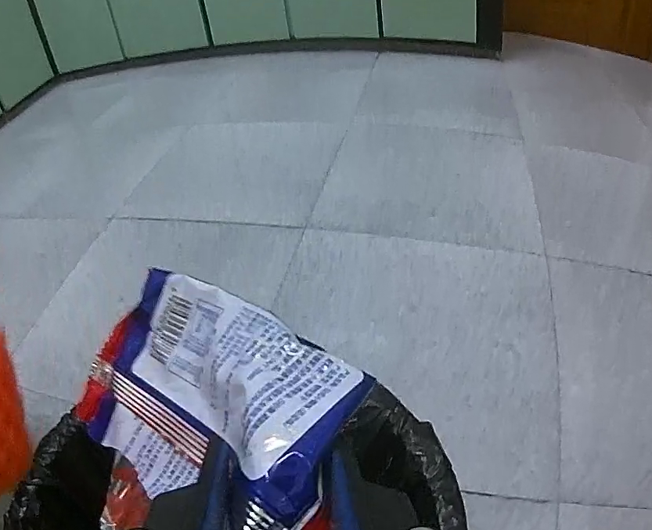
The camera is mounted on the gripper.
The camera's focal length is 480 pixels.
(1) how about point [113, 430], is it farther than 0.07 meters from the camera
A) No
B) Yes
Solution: B
